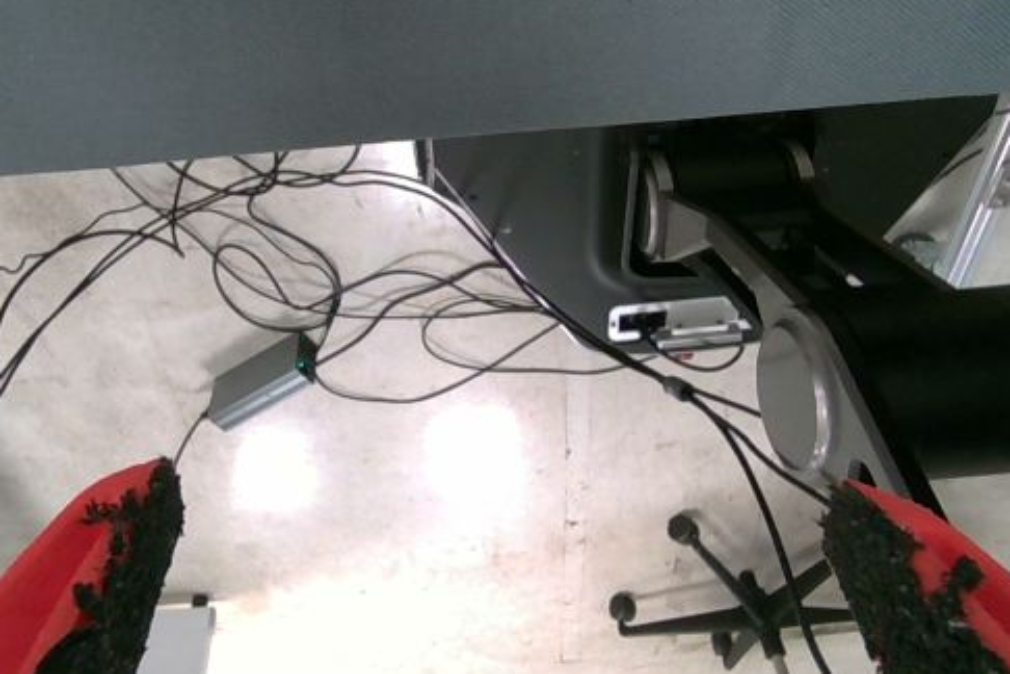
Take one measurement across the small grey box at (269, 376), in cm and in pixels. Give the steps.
Physical size ≈ 22.4 cm
Opposite edges: (207, 412), (317, 349)
Size in pixels = √((317 − 207)² + (412 − 349)²) = 127 px
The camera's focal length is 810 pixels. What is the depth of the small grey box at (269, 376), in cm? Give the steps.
Distance from the camera = focal length × physical size / size in pixels = 810 × 22.4 / 127 = 142.9 cm
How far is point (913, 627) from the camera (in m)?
0.08
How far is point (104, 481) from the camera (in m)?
0.08
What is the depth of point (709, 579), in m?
2.04
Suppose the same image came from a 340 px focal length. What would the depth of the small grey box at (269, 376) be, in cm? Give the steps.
Distance from the camera = focal length × physical size / size in pixels = 340 × 22.4 / 127 = 60.0 cm
